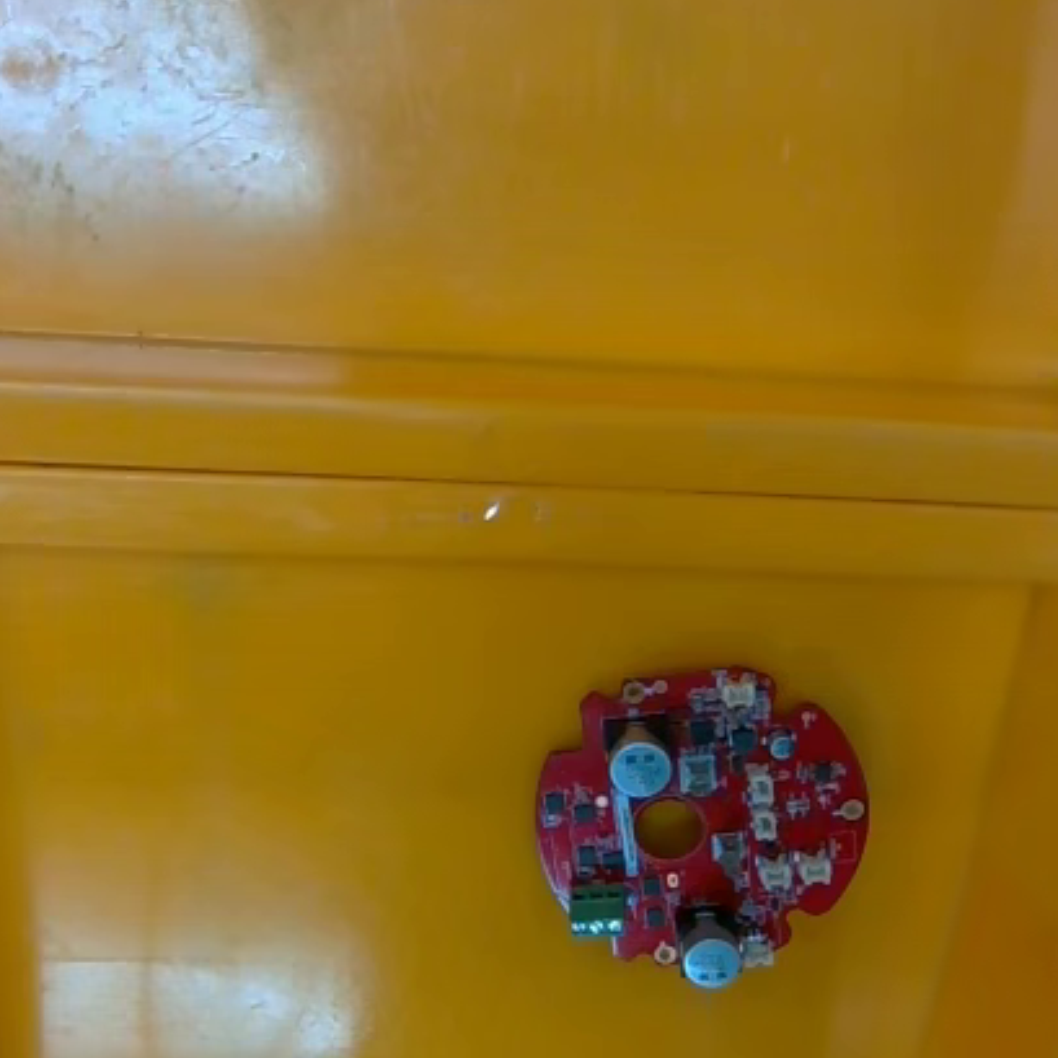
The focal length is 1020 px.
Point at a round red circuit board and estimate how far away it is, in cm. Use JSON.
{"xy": [764, 816], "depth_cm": 27.6}
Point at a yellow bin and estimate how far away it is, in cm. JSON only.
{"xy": [267, 402], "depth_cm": 18.6}
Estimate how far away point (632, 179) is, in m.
0.234
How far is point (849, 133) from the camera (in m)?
0.233
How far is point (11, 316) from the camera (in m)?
0.237
